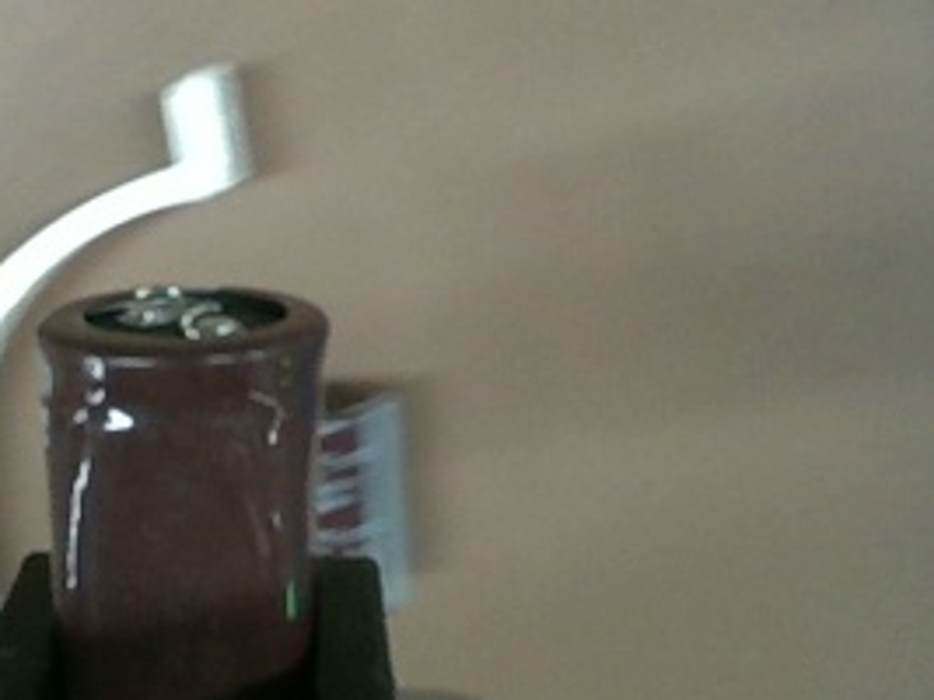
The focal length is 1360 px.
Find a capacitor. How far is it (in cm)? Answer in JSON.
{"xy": [176, 610], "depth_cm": 13.0}
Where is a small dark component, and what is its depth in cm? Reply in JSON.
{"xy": [362, 481], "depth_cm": 28.4}
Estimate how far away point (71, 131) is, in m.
0.306
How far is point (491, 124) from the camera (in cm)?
29.7
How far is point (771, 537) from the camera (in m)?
0.303
